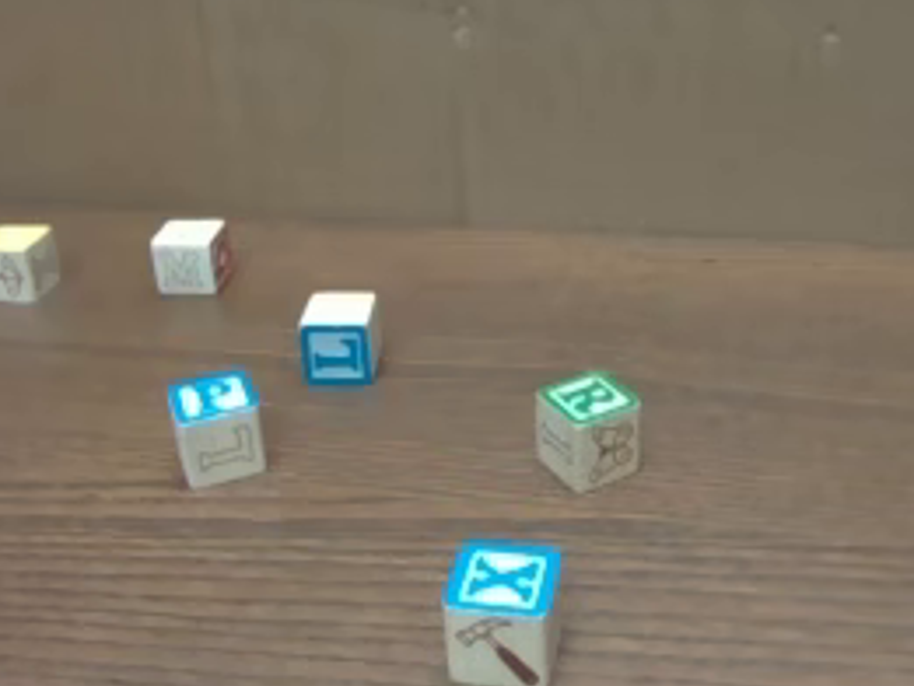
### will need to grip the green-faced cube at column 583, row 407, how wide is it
Maybe 38 millimeters.

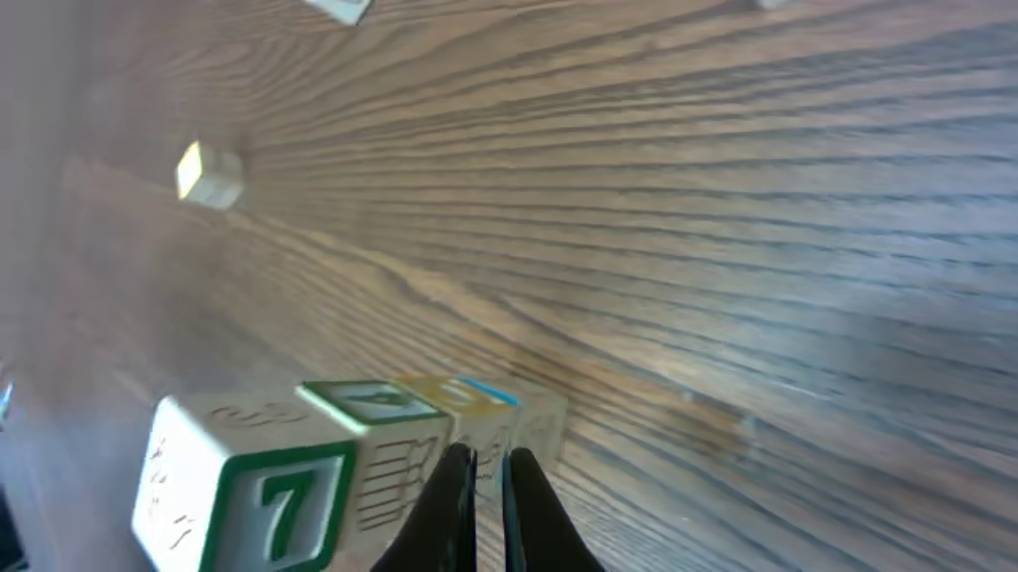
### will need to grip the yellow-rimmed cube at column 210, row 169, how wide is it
Maybe 45 millimeters.

